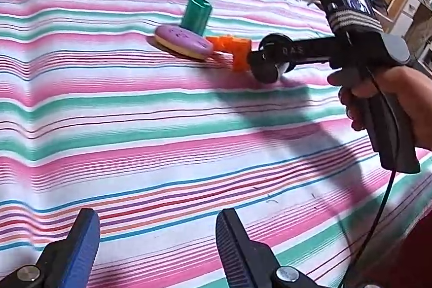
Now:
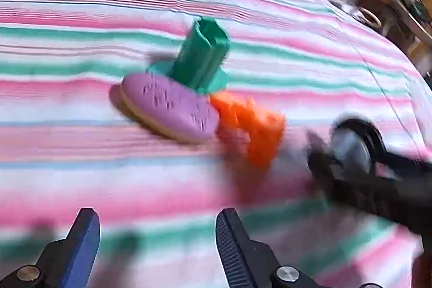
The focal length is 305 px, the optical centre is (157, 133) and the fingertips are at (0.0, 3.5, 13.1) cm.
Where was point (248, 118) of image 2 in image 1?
[230, 42]
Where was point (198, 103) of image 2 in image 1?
[200, 38]
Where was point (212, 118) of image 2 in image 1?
[209, 45]
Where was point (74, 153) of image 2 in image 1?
[136, 62]
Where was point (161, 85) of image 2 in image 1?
[178, 29]
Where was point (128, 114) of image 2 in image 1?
[160, 46]
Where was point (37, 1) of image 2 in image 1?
out of view
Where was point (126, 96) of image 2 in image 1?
[158, 37]
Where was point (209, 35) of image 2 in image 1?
[200, 2]
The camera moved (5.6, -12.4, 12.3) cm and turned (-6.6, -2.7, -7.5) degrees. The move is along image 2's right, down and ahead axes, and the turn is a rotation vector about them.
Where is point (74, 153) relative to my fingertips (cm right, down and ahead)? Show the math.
In image 1: (136, 62)
Lens distortion: small
With the camera's turn undone = (136, 62) rotated by (6.6, 2.7, 7.5) degrees = (162, 23)
Shift in y = 23 - 153 = -130 px
Pixels from centre = 23 - 133 = -110 px
Depth = (focal length · move down - pixels from centre · move ahead) / shift = (305 · (-12.4) - (-110) · 12.3) / (-130) = (-3782 - (-1353)) / (-130) = -2429 / (-130) = 18.7 cm
Right of the camera = (x - centre x) · depth / focal length = (74 - 157) · 18.7 / 305 = -5.1 cm
Down from the camera = (y - centre y) · depth / focal length = (153 - 133) · 18.7 / 305 = 1.2 cm
From the fingertips = (right, down, depth) - fingertips = (-5.1, 1.2, 18.7) - (0.0, 3.5, 13.1) = (-5.1, -2.3, 5.6) cm
Is that point where the fingertips would close? no
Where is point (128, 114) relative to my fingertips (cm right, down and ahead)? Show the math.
In image 1: (160, 46)
Lens distortion: small
With the camera's turn undone = (160, 46) rotated by (6.6, 2.7, 7.5) degrees = (189, 9)
Shift in y = 9 - 114 = -105 px
Pixels from centre = 9 - 133 = -124 px
Depth = (focal length · move down - pixels from centre · move ahead) / shift = (305 · (-12.4) - (-124) · 12.3) / (-105) = (-3782 - (-1525.2)) / (-105) = -2256.8 / (-105) = 21.5 cm
Right of the camera = (x - centre x) · depth / focal length = (128 - 157) · 21.5 / 305 = -2.0 cm
Down from the camera = (y - centre y) · depth / focal length = (114 - 133) · 21.5 / 305 = -1.3 cm
From the fingertips = (right, down, depth) - fingertips = (-2.0, -1.3, 21.5) - (0.0, 3.5, 13.1) = (-2.0, -4.8, 8.4) cm
Is that point where the fingertips would close? no
